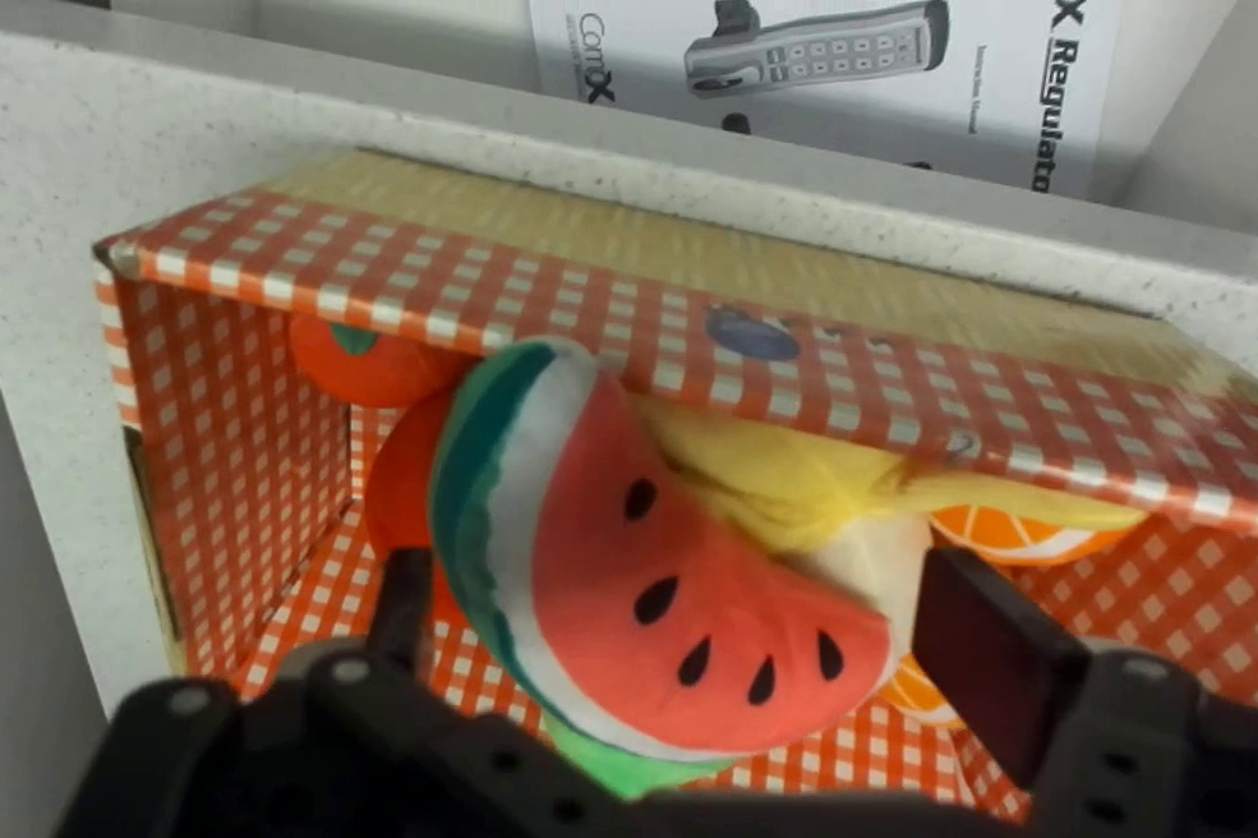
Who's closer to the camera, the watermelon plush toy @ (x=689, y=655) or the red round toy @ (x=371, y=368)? the watermelon plush toy
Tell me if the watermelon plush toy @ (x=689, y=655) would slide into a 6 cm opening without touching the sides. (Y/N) Y
